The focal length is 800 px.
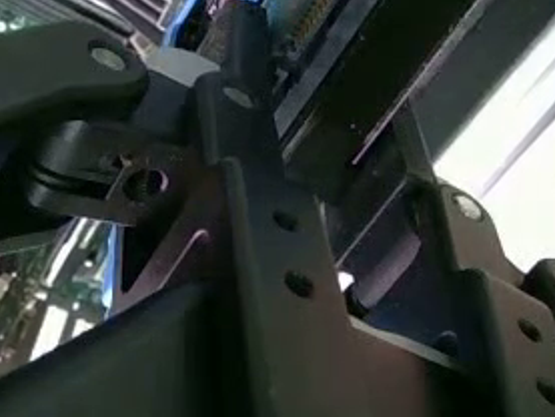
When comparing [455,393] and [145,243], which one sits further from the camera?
[145,243]

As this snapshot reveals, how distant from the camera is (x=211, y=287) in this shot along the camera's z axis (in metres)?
0.09

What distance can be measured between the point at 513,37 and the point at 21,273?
360 mm

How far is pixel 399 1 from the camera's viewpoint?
12.7 cm

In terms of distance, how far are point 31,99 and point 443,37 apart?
7.0cm

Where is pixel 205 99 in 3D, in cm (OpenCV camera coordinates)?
(-1.0, -1.6, 11.4)

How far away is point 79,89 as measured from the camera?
0.10m

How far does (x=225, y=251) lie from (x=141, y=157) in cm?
3.2

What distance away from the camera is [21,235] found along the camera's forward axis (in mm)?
107

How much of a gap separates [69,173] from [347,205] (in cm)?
5.3

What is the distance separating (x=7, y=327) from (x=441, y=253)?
41.4 cm

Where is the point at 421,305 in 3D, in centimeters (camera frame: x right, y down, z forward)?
(2.0, 1.4, 11.6)

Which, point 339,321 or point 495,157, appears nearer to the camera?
point 339,321

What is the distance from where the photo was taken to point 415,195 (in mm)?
131

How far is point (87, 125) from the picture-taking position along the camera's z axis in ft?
0.35

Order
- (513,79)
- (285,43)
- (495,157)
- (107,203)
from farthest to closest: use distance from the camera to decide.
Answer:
(495,157) > (513,79) > (285,43) > (107,203)

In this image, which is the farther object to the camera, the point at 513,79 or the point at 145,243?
the point at 513,79

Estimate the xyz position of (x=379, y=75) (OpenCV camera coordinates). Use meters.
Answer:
(0.017, -0.023, 0.134)

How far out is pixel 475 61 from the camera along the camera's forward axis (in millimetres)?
243

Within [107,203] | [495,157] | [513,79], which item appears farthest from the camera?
[495,157]

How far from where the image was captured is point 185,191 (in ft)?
0.37

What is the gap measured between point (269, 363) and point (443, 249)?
51 mm

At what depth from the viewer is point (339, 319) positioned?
8.3 cm
